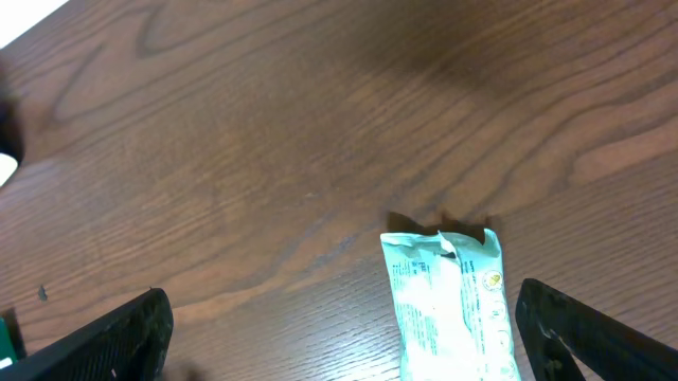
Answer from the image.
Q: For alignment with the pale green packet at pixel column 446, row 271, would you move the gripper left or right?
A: right
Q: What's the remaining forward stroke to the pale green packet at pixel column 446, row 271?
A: ~4.1 in
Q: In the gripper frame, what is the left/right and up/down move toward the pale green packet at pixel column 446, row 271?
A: 2.7 in to the right, 2.6 in down
